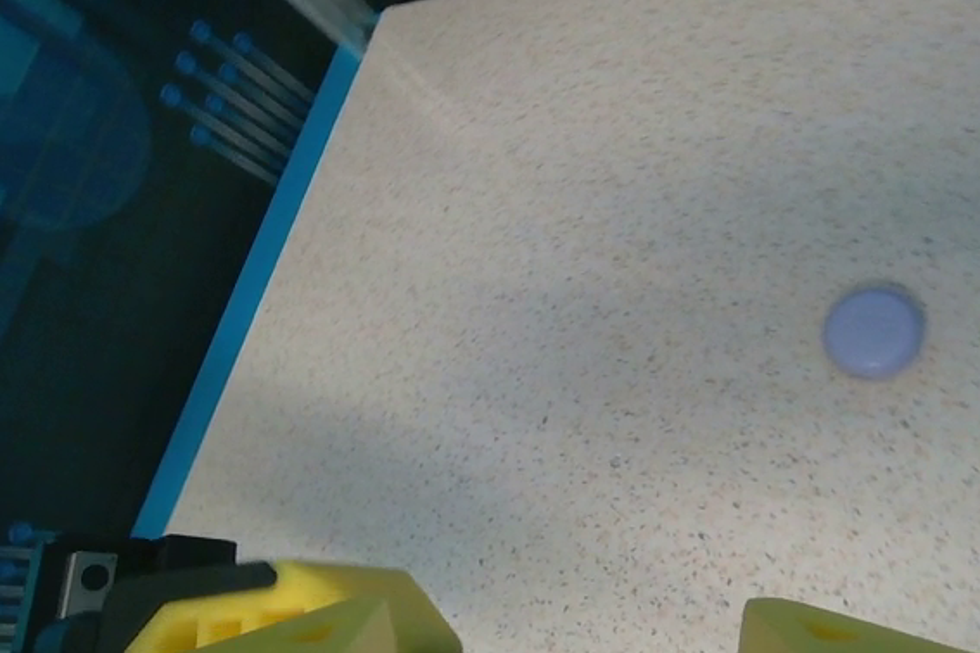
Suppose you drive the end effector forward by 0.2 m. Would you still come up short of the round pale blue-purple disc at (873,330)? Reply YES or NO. YES
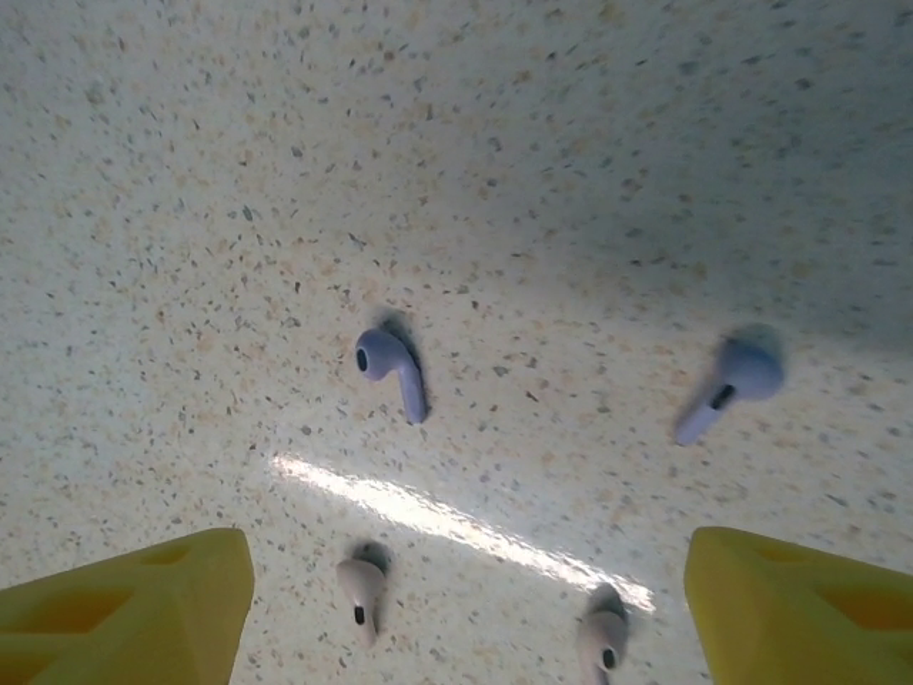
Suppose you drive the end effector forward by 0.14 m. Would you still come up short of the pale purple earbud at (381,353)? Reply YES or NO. NO
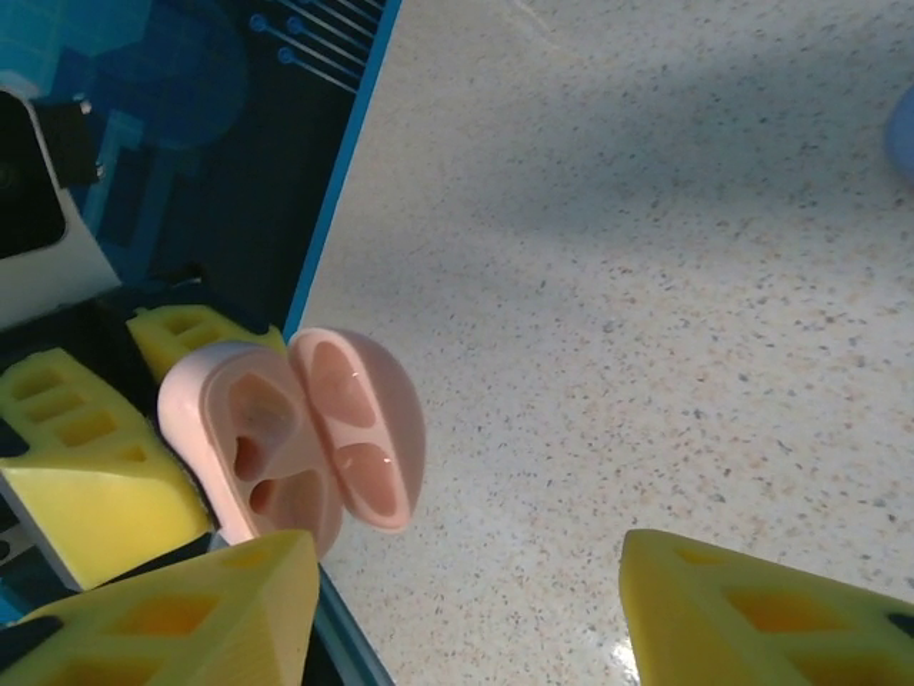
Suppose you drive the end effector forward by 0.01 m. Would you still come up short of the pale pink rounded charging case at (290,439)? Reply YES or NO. YES
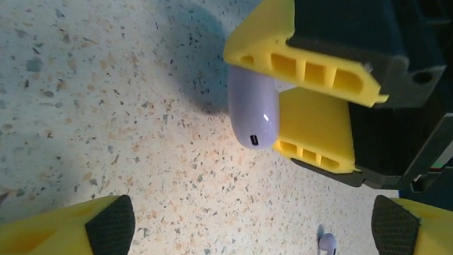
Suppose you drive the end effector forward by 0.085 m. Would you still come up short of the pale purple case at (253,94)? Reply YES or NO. NO
